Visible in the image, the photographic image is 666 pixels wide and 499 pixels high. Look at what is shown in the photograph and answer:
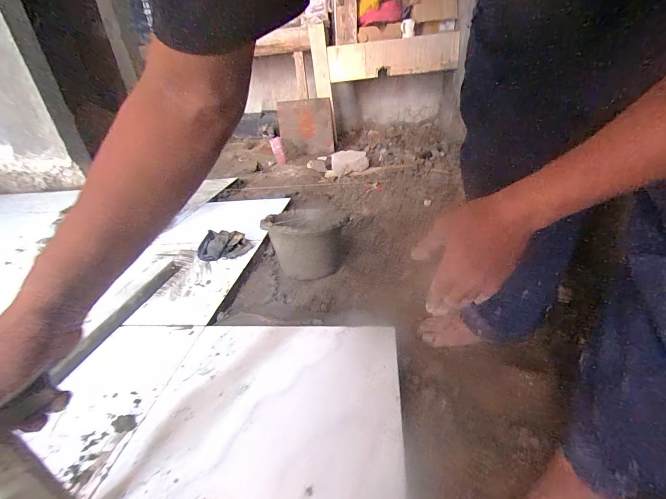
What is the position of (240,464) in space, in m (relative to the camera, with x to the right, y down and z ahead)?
(-0.124, 0.288, 0.427)

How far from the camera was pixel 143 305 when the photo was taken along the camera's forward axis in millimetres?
787

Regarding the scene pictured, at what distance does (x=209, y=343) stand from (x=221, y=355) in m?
0.050

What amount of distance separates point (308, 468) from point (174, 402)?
0.837 ft

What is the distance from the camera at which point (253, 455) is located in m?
0.435

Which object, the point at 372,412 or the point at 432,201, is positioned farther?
the point at 432,201

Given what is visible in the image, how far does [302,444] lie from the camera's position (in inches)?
17.33

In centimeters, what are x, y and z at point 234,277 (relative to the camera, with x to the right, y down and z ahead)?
(-26.6, 7.7, 86.5)

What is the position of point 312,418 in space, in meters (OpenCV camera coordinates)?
(-0.031, 0.252, 0.474)

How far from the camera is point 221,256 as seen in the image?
3.169ft

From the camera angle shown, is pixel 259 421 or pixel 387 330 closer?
pixel 259 421

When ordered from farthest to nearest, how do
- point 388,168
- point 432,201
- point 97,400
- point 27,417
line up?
point 388,168 → point 432,201 → point 97,400 → point 27,417

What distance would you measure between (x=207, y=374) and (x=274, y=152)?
1.997 metres

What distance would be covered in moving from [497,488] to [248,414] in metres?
0.352

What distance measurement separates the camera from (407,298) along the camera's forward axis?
0.778 meters

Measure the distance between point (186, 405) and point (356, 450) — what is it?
0.929 ft

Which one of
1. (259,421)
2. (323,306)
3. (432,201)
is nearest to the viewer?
(259,421)

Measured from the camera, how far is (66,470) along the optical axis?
446 millimetres

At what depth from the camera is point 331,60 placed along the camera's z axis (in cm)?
250.5

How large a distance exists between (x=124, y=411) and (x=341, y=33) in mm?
2792

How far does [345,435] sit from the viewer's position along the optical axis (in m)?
0.443

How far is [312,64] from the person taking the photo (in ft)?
8.355
